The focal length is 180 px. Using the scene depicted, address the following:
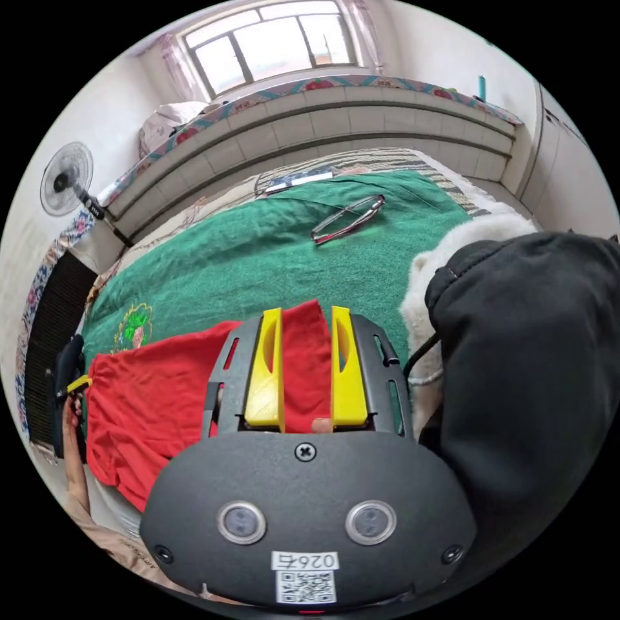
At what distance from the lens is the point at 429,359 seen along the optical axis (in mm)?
133

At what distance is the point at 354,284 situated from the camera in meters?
0.238

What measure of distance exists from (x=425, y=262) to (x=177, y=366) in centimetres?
38.6

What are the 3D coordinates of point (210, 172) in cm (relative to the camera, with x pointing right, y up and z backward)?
(-64.9, 90.0, -84.9)

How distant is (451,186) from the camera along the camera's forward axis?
11.21 inches

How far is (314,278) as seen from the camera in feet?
0.854

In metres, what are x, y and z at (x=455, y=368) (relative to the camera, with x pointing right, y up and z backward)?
(0.063, -0.024, -0.063)

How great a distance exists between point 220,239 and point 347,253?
27.1cm

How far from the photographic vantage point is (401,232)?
25.7cm

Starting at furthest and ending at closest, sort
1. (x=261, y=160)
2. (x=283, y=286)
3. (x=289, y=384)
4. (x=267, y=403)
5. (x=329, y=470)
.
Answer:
1. (x=261, y=160)
2. (x=283, y=286)
3. (x=289, y=384)
4. (x=267, y=403)
5. (x=329, y=470)

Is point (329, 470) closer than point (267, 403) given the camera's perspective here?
Yes

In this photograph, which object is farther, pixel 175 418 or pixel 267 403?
pixel 175 418

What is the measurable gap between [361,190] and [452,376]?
0.365m

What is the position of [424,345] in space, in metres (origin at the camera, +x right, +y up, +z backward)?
(0.086, -0.025, -0.122)

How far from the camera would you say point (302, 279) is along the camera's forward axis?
26.4 centimetres

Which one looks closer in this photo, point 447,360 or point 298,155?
point 447,360

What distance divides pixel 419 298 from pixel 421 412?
0.111m

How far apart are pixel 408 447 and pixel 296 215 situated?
36.3 centimetres

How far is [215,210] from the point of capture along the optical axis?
1.477 ft

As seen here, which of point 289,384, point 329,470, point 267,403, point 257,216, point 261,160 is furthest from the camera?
point 261,160

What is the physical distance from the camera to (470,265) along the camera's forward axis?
0.238 feet

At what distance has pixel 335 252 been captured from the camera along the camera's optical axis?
10.68 inches

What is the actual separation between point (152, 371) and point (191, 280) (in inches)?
7.79
